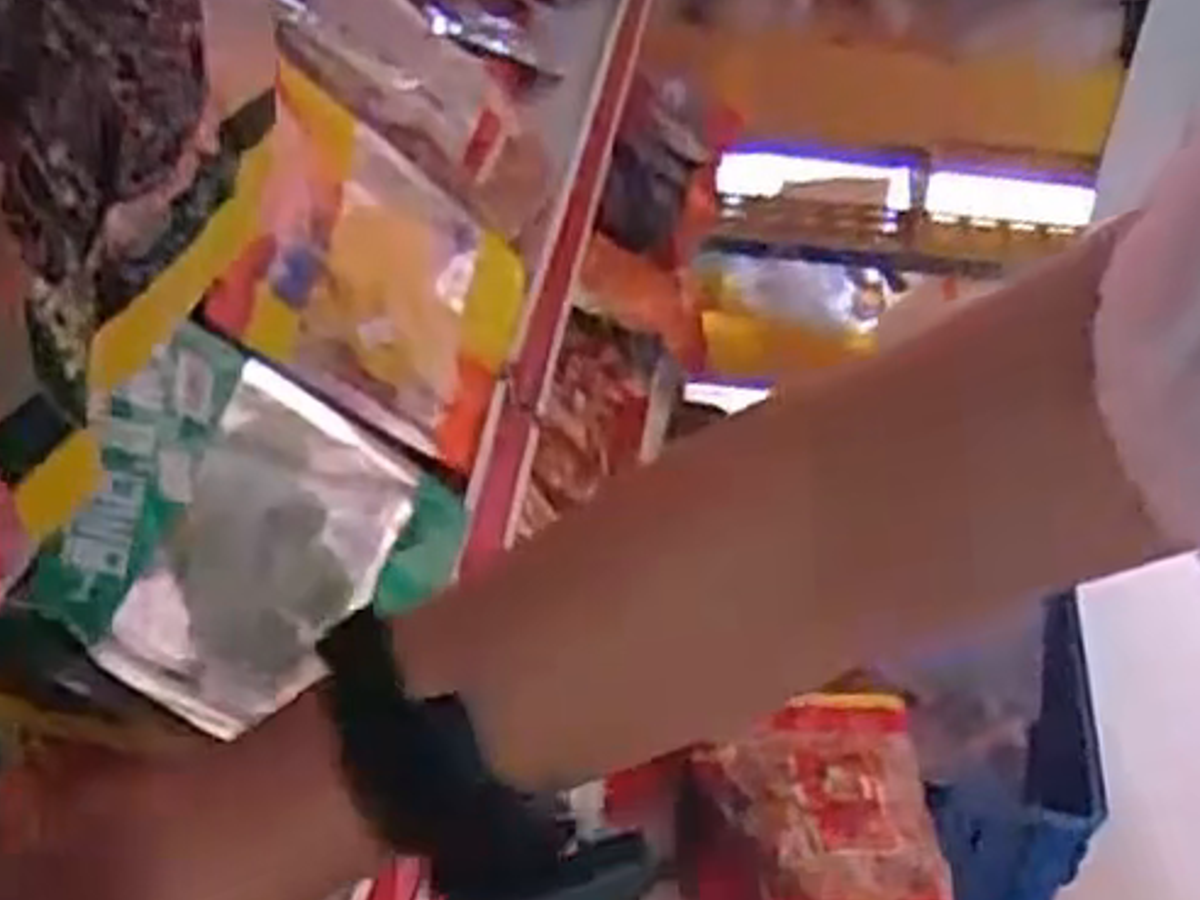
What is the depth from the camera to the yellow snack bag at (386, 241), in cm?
75.9
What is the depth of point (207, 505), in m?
0.622
